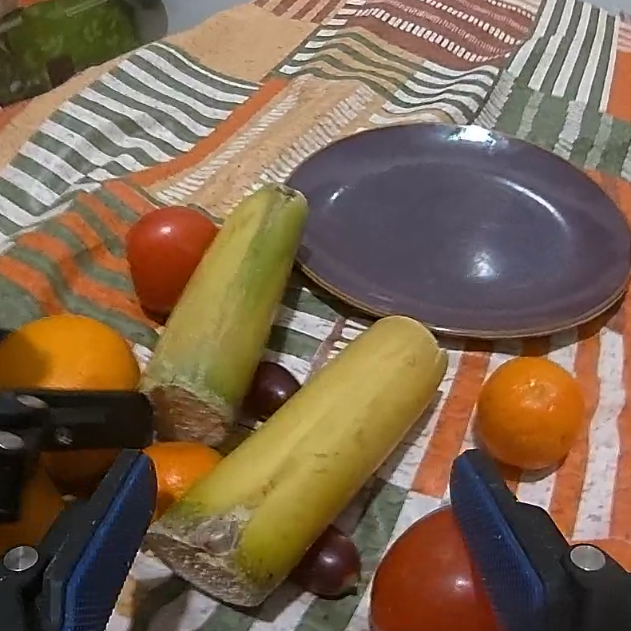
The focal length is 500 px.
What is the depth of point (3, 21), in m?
1.031
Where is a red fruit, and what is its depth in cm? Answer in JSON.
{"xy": [170, 241], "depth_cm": 20.6}
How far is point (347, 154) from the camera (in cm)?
28.8
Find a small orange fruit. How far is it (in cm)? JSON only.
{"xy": [529, 418], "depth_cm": 14.1}
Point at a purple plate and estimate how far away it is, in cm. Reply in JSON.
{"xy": [467, 231], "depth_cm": 24.1}
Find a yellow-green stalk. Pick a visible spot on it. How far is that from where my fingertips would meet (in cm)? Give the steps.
Where the fingertips would meet: at (303, 473), depth ~ 12.9 cm
Yellow-green stalk: at (245, 523), depth ~ 10.2 cm
Ahead = object depth - fingertip depth = 10.2 - 12.9 = -2.7 cm
Right of the fingertips ~ -1.3 cm
Down from the fingertips ~ 0.4 cm
Straight-line distance = sqrt(ahead**2 + right**2 + down**2) = sqrt((-2.7)**2 + (-1.3)**2 + 0.4**2) = 3.0 cm
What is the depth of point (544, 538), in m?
0.075
